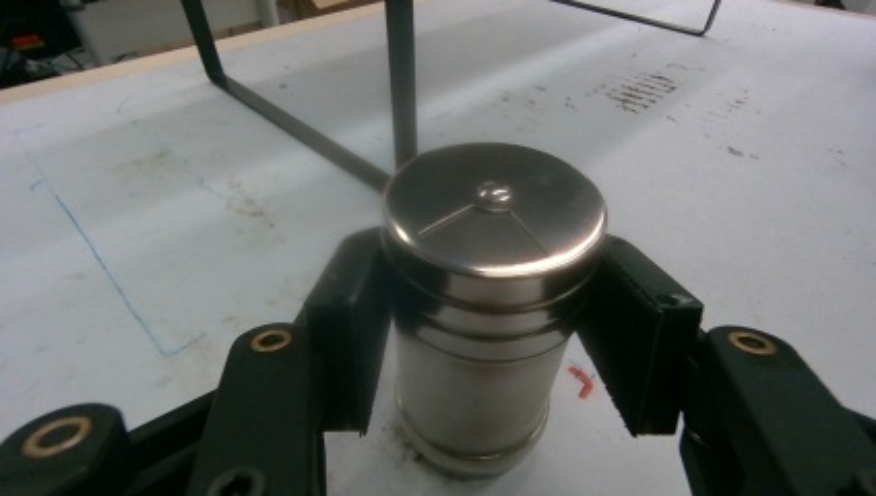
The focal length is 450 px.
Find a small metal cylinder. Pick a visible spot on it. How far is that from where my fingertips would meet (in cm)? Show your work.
Where the fingertips would meet: at (477, 278), depth ≈ 11.4 cm
Small metal cylinder: at (494, 211), depth ≈ 7.6 cm
Forward = object depth − fingertip depth = 7.6 − 11.4 = -3.8 cm
Right of the fingertips ≈ 0.0 cm
Down from the fingertips ≈ -1.4 cm
Straight-line distance = √(forward² + right² + down²) = √((-3.8)² + 0.0² + (-1.4)²) = 4.0 cm
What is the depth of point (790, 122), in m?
0.279
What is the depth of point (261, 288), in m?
0.170
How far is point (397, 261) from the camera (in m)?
0.075
